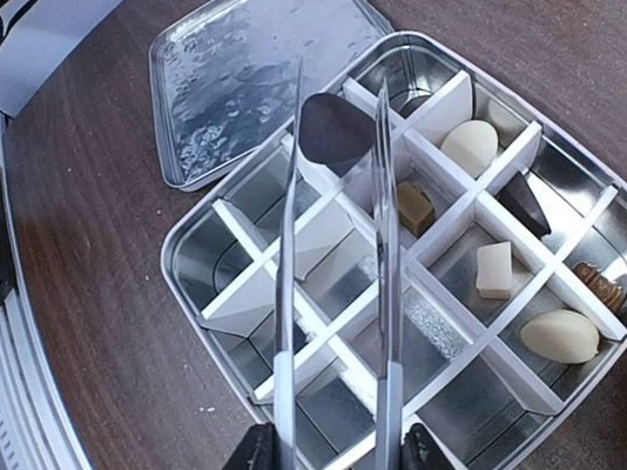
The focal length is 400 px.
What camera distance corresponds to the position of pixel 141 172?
11.64 inches

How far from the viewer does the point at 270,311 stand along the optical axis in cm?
21.7

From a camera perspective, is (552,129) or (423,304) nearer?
(552,129)

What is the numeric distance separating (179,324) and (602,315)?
0.770 feet

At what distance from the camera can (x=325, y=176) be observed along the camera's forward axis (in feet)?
0.602

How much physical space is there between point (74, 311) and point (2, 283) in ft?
0.389

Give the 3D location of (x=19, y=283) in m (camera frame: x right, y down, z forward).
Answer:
(-0.289, 0.049, 0.316)

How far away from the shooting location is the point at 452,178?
16.5cm

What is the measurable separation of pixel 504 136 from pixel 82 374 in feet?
1.080

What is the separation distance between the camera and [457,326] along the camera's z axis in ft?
0.500

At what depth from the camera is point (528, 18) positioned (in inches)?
8.98

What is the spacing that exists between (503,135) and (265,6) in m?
0.237

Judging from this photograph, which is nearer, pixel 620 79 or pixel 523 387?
pixel 523 387

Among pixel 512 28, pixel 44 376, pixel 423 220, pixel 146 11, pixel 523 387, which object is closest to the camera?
pixel 523 387

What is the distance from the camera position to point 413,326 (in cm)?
19.5

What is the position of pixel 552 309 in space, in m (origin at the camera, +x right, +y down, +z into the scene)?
(0.112, 0.036, 0.162)

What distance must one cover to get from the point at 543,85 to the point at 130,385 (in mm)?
340

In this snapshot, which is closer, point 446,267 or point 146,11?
point 446,267

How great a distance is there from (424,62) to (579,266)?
0.435ft

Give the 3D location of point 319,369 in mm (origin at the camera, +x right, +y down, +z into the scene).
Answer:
(3, 66, 189)

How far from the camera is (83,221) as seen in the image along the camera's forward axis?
305 mm

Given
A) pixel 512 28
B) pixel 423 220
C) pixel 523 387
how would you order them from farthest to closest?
1. pixel 512 28
2. pixel 423 220
3. pixel 523 387

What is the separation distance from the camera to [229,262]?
22.2 cm
